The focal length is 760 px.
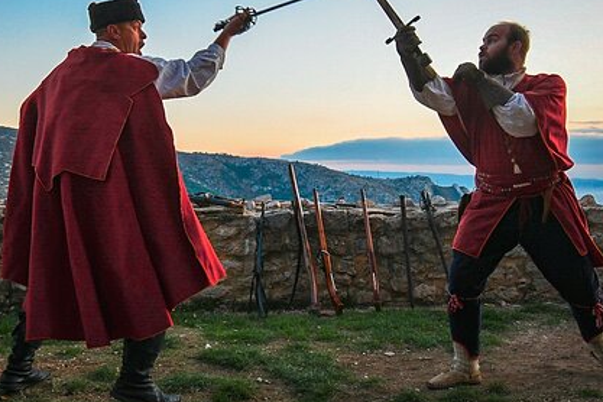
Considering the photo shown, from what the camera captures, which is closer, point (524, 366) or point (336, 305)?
point (524, 366)

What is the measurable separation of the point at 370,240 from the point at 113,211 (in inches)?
133

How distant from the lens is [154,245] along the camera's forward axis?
11.0ft

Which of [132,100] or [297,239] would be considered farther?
[297,239]

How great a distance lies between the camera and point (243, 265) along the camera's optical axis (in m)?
6.35

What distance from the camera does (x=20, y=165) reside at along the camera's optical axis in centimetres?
358

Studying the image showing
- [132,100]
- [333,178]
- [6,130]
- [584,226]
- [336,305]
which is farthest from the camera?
[6,130]

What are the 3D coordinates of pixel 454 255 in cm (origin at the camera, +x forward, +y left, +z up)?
(402, -79, -28)

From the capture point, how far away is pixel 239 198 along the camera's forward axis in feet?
21.9

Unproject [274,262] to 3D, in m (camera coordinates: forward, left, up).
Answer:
(6.40, 0.23, -0.51)

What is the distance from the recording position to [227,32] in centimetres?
362

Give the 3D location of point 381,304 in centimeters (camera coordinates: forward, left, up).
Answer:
(638, -65, -85)

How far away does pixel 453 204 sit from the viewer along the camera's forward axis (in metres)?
7.00

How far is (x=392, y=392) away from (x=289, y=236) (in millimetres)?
2649

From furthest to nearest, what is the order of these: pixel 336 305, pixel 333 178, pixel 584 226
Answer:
pixel 333 178 > pixel 336 305 > pixel 584 226

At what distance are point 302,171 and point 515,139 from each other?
411 inches

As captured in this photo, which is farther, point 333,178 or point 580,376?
point 333,178

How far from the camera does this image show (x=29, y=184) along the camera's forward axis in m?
3.56

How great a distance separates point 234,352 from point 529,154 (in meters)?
2.04

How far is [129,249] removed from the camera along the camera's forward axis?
3259 millimetres

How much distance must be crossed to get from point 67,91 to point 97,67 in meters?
0.17

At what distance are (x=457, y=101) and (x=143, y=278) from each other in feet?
5.95

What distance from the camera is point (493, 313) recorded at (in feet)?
19.2
